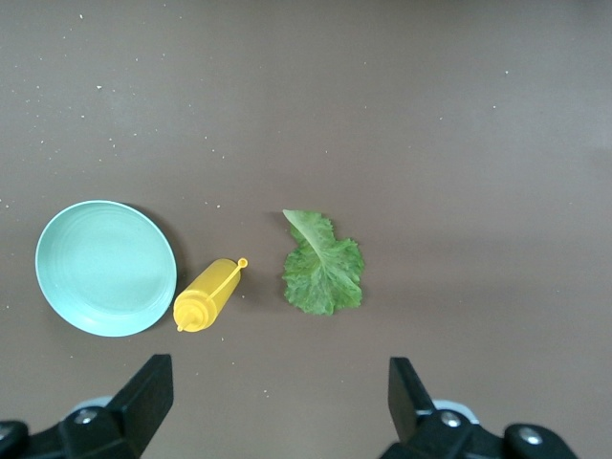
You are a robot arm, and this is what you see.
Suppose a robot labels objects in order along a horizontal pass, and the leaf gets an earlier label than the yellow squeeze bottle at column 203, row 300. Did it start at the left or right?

Right.

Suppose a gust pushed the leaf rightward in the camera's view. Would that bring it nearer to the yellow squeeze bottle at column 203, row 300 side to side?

No.

